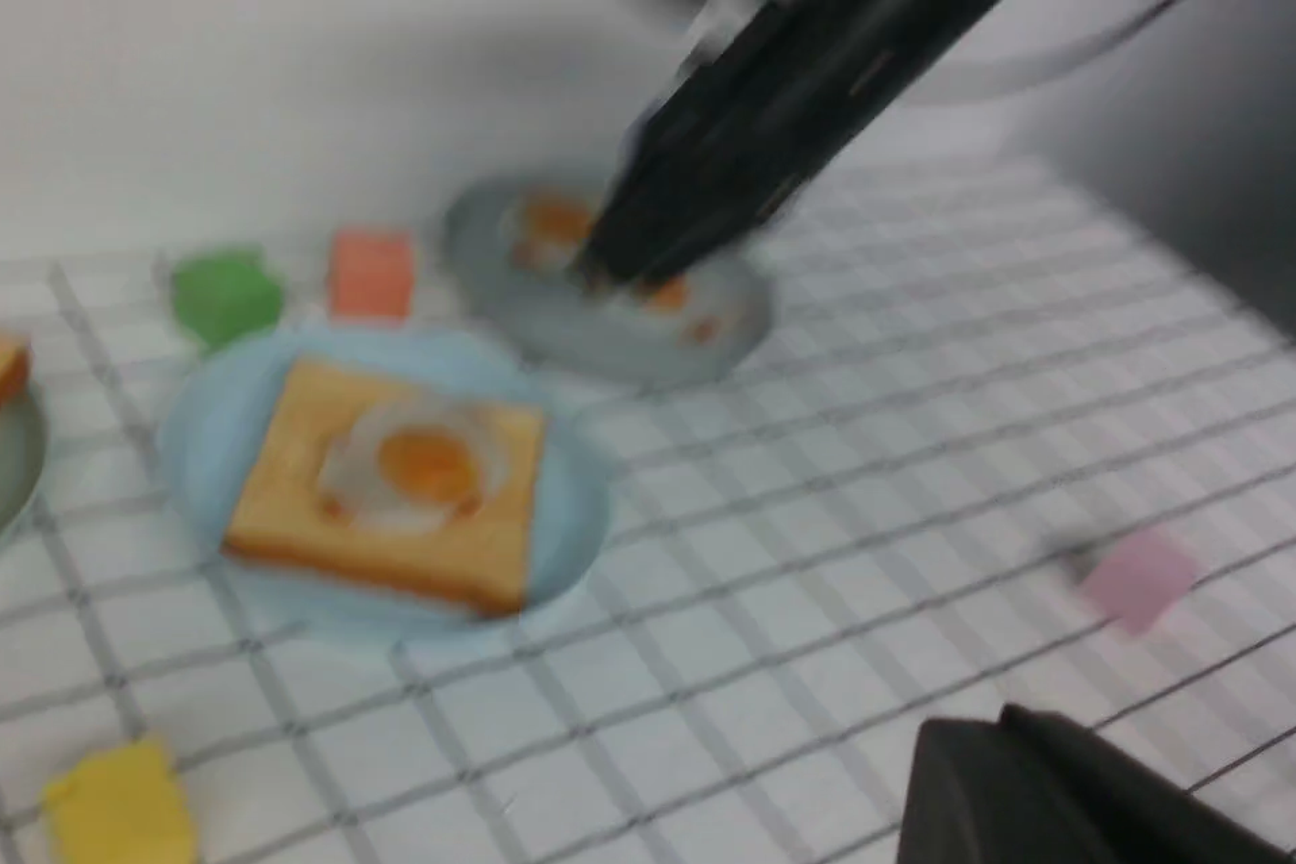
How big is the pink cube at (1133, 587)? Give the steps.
Real size ≈ 4.3 cm
Edges: (1109, 615), (1173, 543)
Apparent size = √((1173 - 1109)² + (615 - 543)²) = 96 px
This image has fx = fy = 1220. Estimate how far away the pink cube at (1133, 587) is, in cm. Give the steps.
Distance from the camera = focal length · real size / apparent size = 1220 · 4.3 / 96 = 54.6 cm
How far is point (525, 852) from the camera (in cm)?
40.9
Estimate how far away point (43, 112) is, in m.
0.529
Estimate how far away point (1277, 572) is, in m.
0.648
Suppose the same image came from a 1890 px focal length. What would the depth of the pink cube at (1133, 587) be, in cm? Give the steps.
Distance from the camera = focal length · real size / apparent size = 1890 · 4.3 / 96 = 84.7 cm
